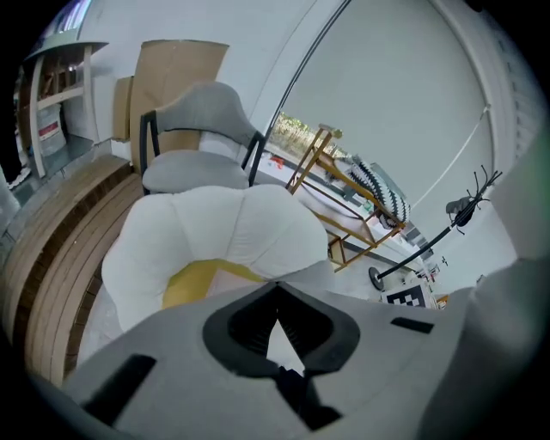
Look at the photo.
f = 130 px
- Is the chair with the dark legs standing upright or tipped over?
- It is standing upright.
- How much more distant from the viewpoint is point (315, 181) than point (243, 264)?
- 56.0 centimetres
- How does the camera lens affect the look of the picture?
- The wide-angle lens bends straight lines and leaves dark, rounded corners.
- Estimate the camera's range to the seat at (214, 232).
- 45.7 centimetres
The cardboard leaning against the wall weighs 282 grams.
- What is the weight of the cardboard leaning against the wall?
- 282 grams
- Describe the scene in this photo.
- A grey chair with dark legs stands near a light wall, with cardboard leaning behind it and a puffy white cushion-like object with a yellow middle in front. To the left are curved wooden steps and a small table, and to the right are a wooden-framed item and a dark stand with hooks. The grey and black gripper fills the bottom of the view.
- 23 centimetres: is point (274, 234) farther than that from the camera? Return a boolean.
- True
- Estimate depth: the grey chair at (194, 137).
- 63.4 centimetres
